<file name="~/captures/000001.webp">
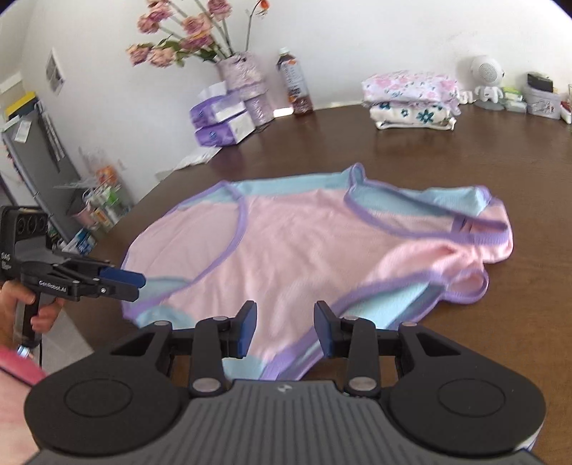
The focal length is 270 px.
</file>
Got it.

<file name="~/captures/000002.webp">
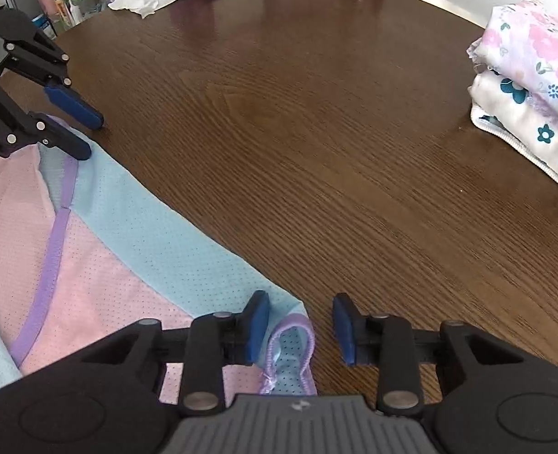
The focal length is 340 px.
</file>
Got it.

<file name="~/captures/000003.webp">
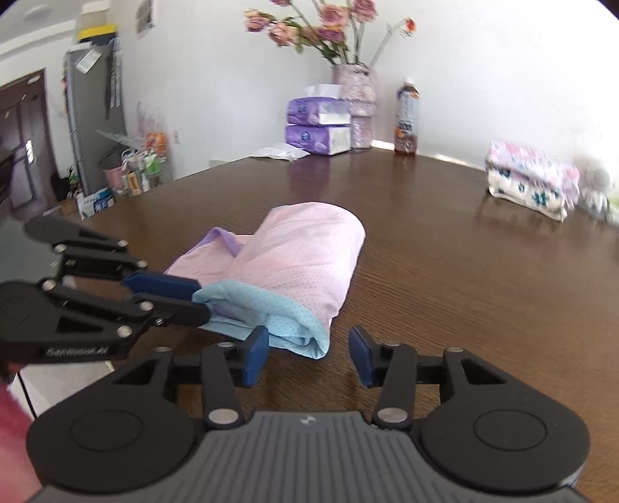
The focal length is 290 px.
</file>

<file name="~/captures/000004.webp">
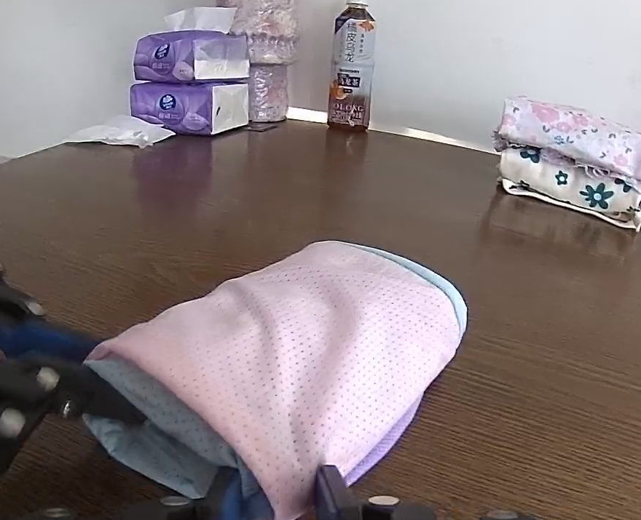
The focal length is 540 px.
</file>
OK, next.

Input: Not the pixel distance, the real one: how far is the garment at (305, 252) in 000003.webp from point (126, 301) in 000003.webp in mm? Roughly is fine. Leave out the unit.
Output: 124
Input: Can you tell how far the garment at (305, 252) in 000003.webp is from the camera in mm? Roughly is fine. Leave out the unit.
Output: 205
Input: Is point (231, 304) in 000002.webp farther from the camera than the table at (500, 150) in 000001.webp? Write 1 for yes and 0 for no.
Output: 0
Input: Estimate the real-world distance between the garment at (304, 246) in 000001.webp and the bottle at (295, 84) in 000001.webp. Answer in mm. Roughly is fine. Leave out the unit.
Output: 585
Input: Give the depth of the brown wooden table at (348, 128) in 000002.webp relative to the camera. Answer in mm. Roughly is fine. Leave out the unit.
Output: 238
